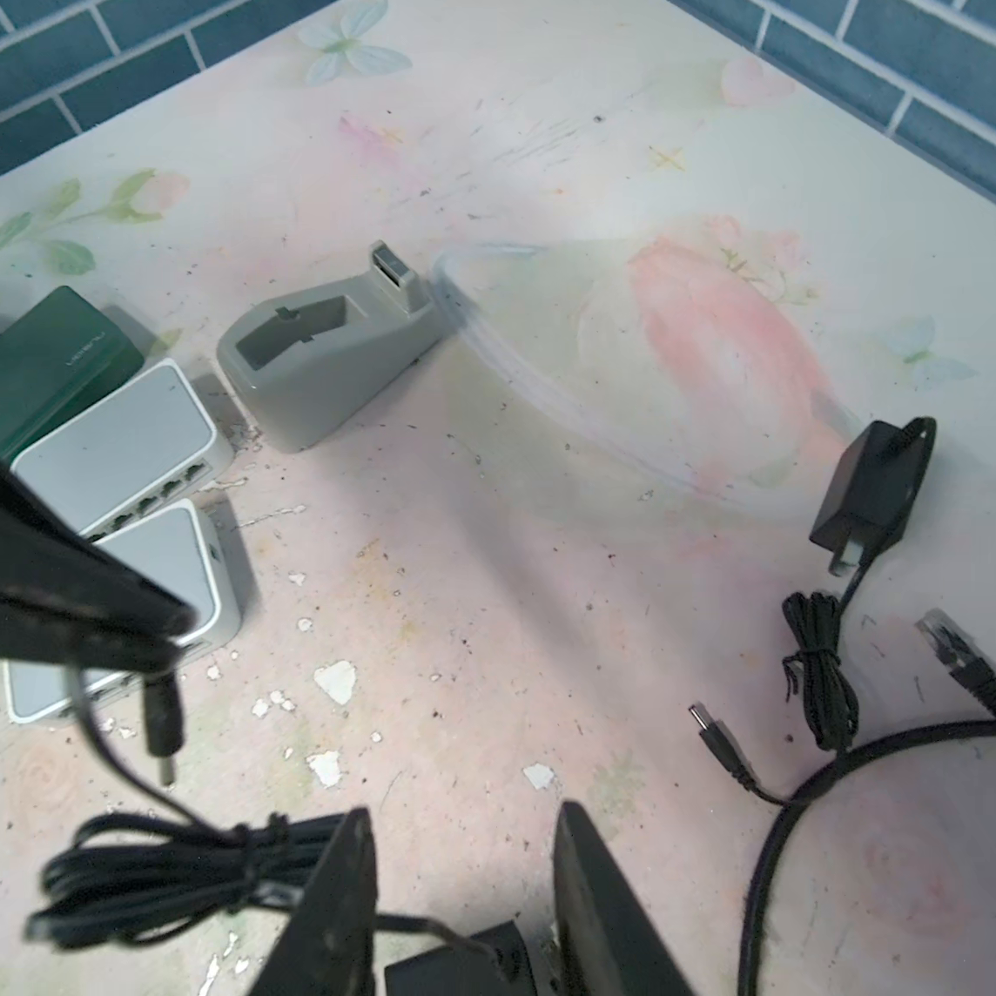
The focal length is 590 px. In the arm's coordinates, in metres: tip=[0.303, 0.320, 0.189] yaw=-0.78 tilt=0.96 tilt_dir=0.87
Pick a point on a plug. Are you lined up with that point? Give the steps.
Plug: pixel (160, 719)
Spot straight below the gripper: (495, 831)
Error right in the image: about -0.066 m
Error up in the image: about 0.021 m
Image right, in the arm's axes = (cos(yaw), sin(yaw)) = (cos(-0.78), sin(-0.78)) = (0.711, -0.703)
Image up, in the arm's axes = (-sin(yaw), cos(yaw)) = (0.703, 0.711)
Move = error right * image right + error up * image up = -0.066 * (0.711, -0.703) + 0.021 * (0.703, 0.711) = (-0.032, 0.061) m
Goal = tip + move = (0.303, 0.320) + (-0.032, 0.061) = (0.271, 0.381) m
Distance to move = sqrt((-0.032)^2 + 0.061^2) = 0.069 m
Lined up (within 0.02 m)? 0.069 >= 0.02, so no
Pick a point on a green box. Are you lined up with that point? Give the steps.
Green box: pixel (47, 358)
Spot straight below the gripper: (495, 831)
Error right in the image: about -0.255 m
Error up in the image: about 0.234 m
Image right, in the arm's axes = (cos(yaw), sin(yaw)) = (cos(-0.78), sin(-0.78)) = (0.711, -0.703)
Image up, in the arm's axes = (-sin(yaw), cos(yaw)) = (0.703, 0.711)
Move = error right * image right + error up * image up = -0.255 * (0.711, -0.703) + 0.234 * (0.703, 0.711) = (-0.017, 0.346) m
Goal = tip + move = (0.303, 0.320) + (-0.017, 0.346) = (0.286, 0.666) m
Distance to move = sqrt((-0.017)^2 + 0.346^2) = 0.346 m
Lined up (within 0.02 m)? 0.346 >= 0.02, so no
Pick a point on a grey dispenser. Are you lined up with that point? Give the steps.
Grey dispenser: pixel (330, 349)
Spot straight below the gripper: (495, 831)
Error right in the image: about -0.075 m
Error up in the image: about 0.205 m
Image right, in the arm's axes = (cos(yaw), sin(yaw)) = (cos(-0.78), sin(-0.78)) = (0.711, -0.703)
Image up, in the arm's axes = (-sin(yaw), cos(yaw)) = (0.703, 0.711)
Move = error right * image right + error up * image up = -0.075 * (0.711, -0.703) + 0.205 * (0.703, 0.711) = (0.091, 0.198) m
Goal = tip + move = (0.303, 0.320) + (0.091, 0.198) = (0.394, 0.518) m
Distance to move = sqrt(0.091^2 + 0.198^2) = 0.218 m
Lined up (within 0.02 m)? 0.218 >= 0.02, so no
